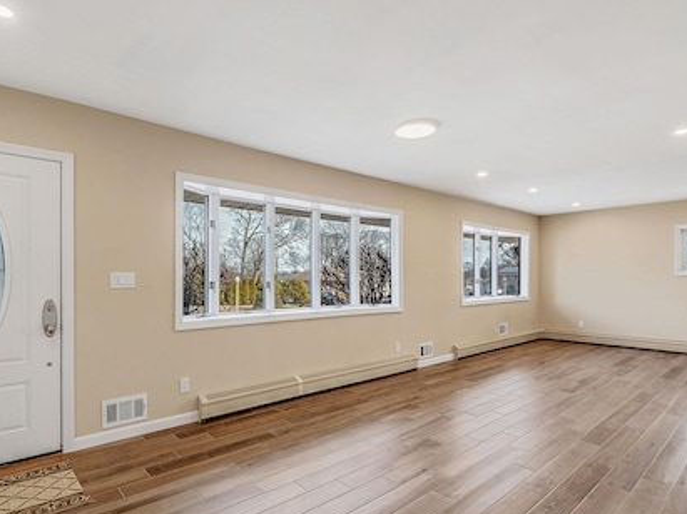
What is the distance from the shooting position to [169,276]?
3.52 meters

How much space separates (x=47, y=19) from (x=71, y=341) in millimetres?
2058

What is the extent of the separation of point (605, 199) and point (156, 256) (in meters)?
6.56

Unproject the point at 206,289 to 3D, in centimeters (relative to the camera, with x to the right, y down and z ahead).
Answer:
(-129, 32, 392)

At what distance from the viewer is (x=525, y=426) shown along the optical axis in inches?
132

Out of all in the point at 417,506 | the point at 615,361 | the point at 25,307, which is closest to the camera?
the point at 417,506

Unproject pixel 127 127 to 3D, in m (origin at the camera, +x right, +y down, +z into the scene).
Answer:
(-1.70, -1.01, 3.37)

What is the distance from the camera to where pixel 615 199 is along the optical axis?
6.45m

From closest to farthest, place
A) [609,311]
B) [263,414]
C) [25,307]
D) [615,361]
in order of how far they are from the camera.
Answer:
[25,307], [263,414], [615,361], [609,311]

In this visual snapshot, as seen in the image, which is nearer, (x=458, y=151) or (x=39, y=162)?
(x=39, y=162)

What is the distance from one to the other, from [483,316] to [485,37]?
5238 mm

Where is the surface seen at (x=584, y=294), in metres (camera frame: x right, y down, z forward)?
(4.52, 0.72, 7.48)

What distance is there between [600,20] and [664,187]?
478 centimetres

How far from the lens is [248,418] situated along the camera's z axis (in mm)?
3647

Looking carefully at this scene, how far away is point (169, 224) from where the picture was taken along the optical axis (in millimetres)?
3542

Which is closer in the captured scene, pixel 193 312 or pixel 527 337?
pixel 193 312

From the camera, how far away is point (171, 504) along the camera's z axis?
2.26m

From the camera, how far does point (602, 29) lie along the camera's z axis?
2.10 meters

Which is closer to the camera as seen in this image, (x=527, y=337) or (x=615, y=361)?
(x=615, y=361)

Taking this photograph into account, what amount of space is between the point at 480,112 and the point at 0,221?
346cm

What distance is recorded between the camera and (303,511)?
217 centimetres

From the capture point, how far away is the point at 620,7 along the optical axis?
1929mm

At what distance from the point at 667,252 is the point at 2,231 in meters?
8.42
